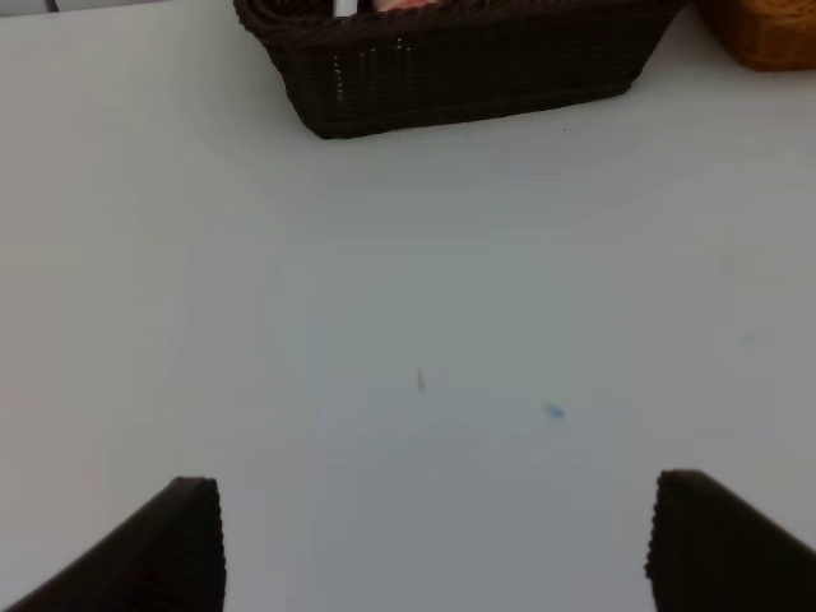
The approach depth from the fingertips to the dark basket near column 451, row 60 is about 40.7 centimetres.
Relative to my fingers, the dark basket is on my right.
Measured in the wrist cam image, the dark basket's vertical distance from the end effector's aim line is 2.9 centimetres up.
